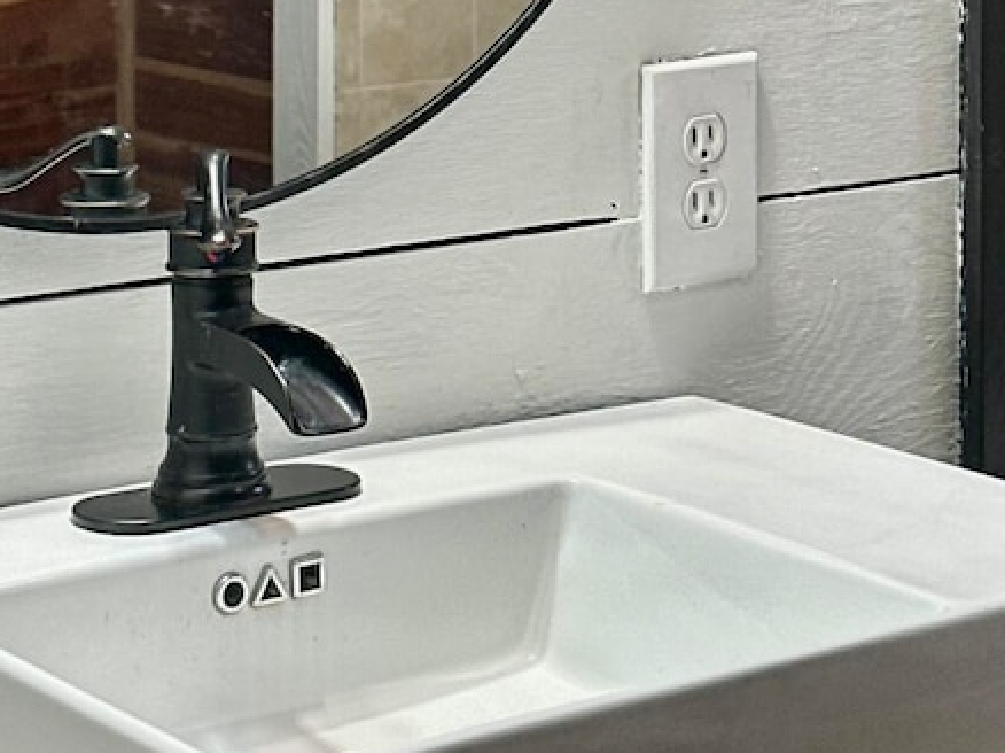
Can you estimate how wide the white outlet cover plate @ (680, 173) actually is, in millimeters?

59 mm

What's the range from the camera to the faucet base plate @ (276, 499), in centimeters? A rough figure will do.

189 cm

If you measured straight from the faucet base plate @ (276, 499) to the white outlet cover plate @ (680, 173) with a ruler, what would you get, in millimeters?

342 mm

